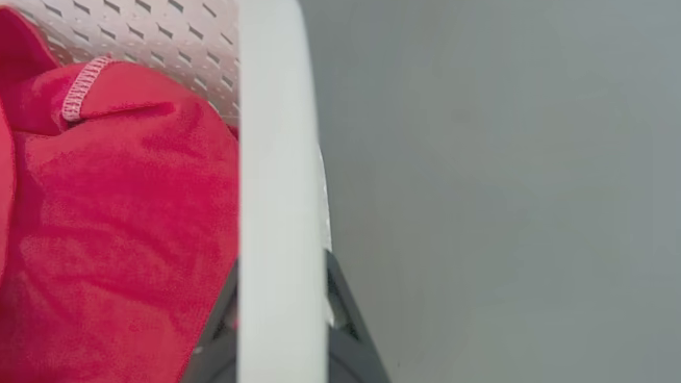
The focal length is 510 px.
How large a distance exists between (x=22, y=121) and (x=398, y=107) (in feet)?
0.47

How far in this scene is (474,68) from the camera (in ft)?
0.72

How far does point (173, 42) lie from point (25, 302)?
9.3 cm

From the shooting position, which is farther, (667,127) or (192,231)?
(667,127)

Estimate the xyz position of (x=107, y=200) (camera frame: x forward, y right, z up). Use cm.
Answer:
(15.3, -7.4, -0.3)

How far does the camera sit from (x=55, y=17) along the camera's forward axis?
5.76 inches

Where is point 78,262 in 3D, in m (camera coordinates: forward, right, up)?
(0.148, -0.081, -0.022)

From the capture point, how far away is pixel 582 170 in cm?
21.0

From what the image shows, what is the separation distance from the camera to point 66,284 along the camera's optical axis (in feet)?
0.48

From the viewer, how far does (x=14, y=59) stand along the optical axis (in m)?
0.15

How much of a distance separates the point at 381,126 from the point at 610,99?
0.294ft

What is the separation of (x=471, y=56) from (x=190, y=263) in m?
0.14

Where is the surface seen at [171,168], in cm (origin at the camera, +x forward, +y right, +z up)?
(15.4, -5.3, 0.7)

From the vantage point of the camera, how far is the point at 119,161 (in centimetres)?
15.2

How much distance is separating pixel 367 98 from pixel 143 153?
10.4cm

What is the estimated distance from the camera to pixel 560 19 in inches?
8.66

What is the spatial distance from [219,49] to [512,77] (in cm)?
12.7

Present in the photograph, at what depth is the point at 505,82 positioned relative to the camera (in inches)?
8.59

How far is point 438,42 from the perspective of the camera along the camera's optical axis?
0.732 ft
